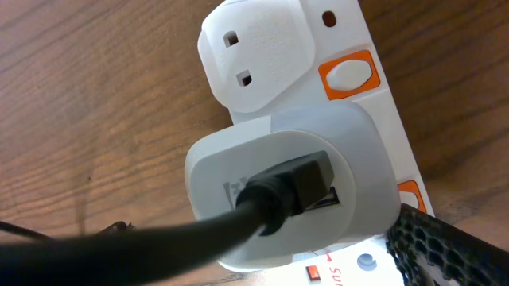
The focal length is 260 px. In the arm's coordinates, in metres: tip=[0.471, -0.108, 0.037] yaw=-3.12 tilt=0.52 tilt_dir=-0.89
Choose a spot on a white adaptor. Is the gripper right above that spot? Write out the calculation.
White adaptor: at (281, 136)
Going straight down, the gripper lands at: (251, 236)
Error right in the image ≈ 0.015 m
Error up in the image ≈ 0.038 m
Image right, in the arm's axes = (cos(yaw), sin(yaw)) = (cos(-3.12), sin(-3.12)) = (-1.000, -0.022)
Image up, in the arm's axes = (-sin(yaw), cos(yaw)) = (0.022, -1.000)
Move = error right × image right + error up × image up = 0.015 × (-1.000, -0.022) + 0.038 × (0.022, -1.000) = (-0.014, -0.038) m
New position = tip + move = (0.471, -0.108) + (-0.014, -0.038) = (0.457, -0.146) m
Length of the move = √((-0.014)² + (-0.038)²) = 0.040 m
Lined up (within 0.02 m)? 0.040 ≥ 0.02, so no
